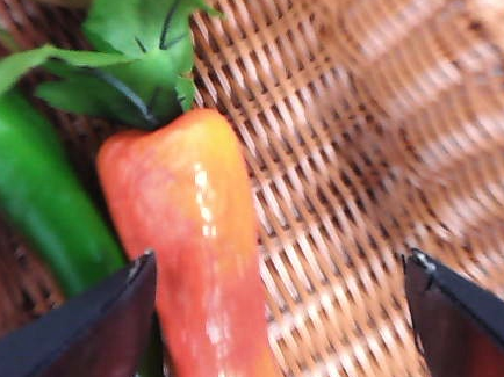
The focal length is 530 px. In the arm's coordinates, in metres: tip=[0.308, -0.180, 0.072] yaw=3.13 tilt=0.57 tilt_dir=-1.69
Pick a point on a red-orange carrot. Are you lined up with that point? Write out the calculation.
Red-orange carrot: pixel (194, 267)
Where the gripper would land: (274, 269)
Error right in the image ~ -0.024 m
Error up in the image ~ 0.001 m
Image right, in the arm's axes = (cos(yaw), sin(yaw)) = (cos(3.13), sin(3.13)) = (-1.000, 0.012)
Image up, in the arm's axes = (-sin(yaw), cos(yaw)) = (-0.012, -1.000)
Move = error right * image right + error up * image up = -0.024 * (-1.000, 0.012) + 0.001 * (-0.012, -1.000) = (0.024, -0.001) m
Goal = tip + move = (0.308, -0.180) + (0.024, -0.001) = (0.332, -0.181) m
Distance to move = sqrt(0.024**2 + (-0.001)**2) = 0.024 m
Lined up (within 0.02 m)? 0.024 >= 0.02, so no
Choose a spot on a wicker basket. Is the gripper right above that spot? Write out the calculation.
Wicker basket: pixel (389, 115)
Where the gripper would land: (274, 269)
Error right in the image ~ 0.040 m
Error up in the image ~ 0.053 m
Image right, in the arm's axes = (cos(yaw), sin(yaw)) = (cos(3.13), sin(3.13)) = (-1.000, 0.012)
Image up, in the arm's axes = (-sin(yaw), cos(yaw)) = (-0.012, -1.000)
Move = error right * image right + error up * image up = 0.040 * (-1.000, 0.012) + 0.053 * (-0.012, -1.000) = (-0.041, -0.053) m
Goal = tip + move = (0.308, -0.180) + (-0.041, -0.053) = (0.267, -0.233) m
Distance to move = sqrt((-0.041)**2 + (-0.053)**2) = 0.067 m
Lined up (within 0.02 m)? 0.067 >= 0.02, so no
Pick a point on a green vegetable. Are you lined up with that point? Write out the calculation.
Green vegetable: pixel (6, 161)
Where the gripper would land: (274, 269)
Error right in the image ~ -0.077 m
Error up in the image ~ 0.031 m
Image right, in the arm's axes = (cos(yaw), sin(yaw)) = (cos(3.13), sin(3.13)) = (-1.000, 0.012)
Image up, in the arm's axes = (-sin(yaw), cos(yaw)) = (-0.012, -1.000)
Move = error right * image right + error up * image up = -0.077 * (-1.000, 0.012) + 0.031 * (-0.012, -1.000) = (0.077, -0.032) m
Goal = tip + move = (0.308, -0.180) + (0.077, -0.032) = (0.385, -0.212) m
Distance to move = sqrt(0.077**2 + (-0.032)**2) = 0.083 m
Lined up (within 0.02 m)? 0.083 >= 0.02, so no
